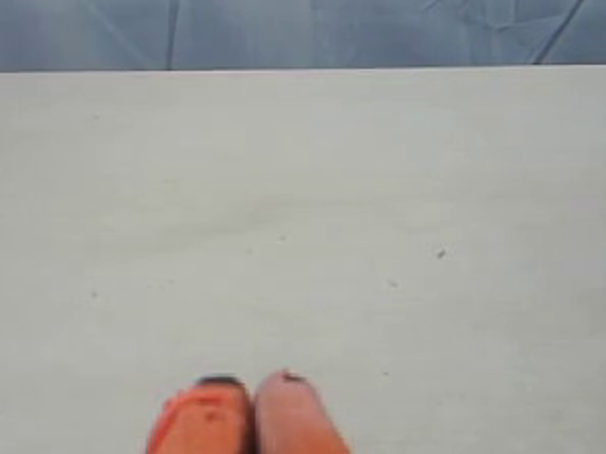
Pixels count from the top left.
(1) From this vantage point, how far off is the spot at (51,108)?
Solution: It's about 26.4 inches away.
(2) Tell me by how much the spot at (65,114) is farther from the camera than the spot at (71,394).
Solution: 9.5 inches farther.
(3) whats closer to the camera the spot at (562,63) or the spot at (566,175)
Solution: The spot at (566,175) is closer.
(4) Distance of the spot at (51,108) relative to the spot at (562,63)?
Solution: Close to 16.6 inches.
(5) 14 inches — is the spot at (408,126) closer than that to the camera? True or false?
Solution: False
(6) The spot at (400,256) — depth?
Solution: Approximately 20.0 inches.
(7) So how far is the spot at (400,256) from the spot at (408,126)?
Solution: Roughly 6.0 inches in a straight line.
